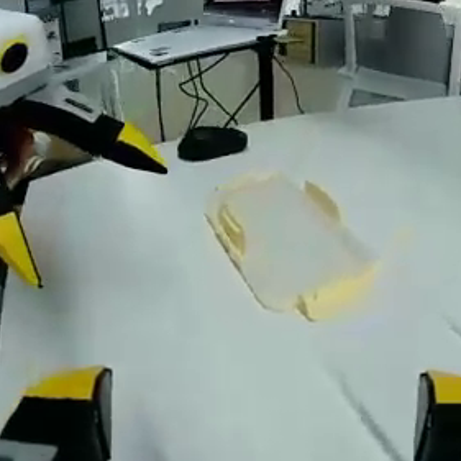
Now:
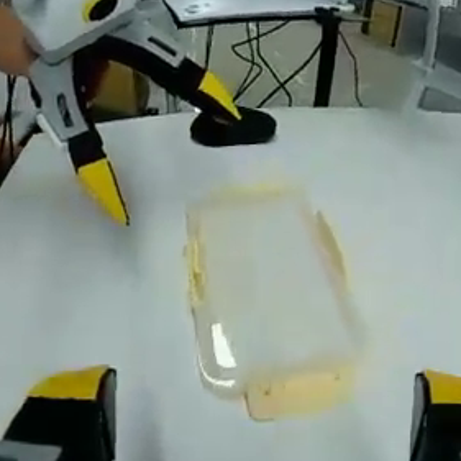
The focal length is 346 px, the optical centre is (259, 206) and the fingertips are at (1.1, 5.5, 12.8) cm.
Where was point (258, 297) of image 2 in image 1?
[281, 244]
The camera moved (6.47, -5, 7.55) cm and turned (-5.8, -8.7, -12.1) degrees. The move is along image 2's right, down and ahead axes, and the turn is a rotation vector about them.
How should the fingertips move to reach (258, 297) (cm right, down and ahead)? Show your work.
Match in image 1: (281, 244)
Lens distortion: small
Without the rotation = (281, 244) rotated by (5.8, 8.7, 12.1) degrees = (329, 219)
Shift in y = 219 − 297 = -78 px
Pixels from centre = 219 − 206 = 13 px
Depth = (focal length × move down − pixels from centre × move ahead) ÷ shift = (346 × (-5) − 13 × 7.55) ÷ (-78) = (-1730 − 98.15) ÷ (-78) = -1828.15 ÷ (-78) = 23.4 cm
Right of the camera ≈ -0.1 cm
Down from the camera ≈ 6.4 cm
From the fingertips = (right, down, depth) − fingertips = (-0.1, 6.4, 23.4) − (1.1, 5.5, 12.8) = (-1.2, 0.9, 10.6) cm
Between the fingers? no
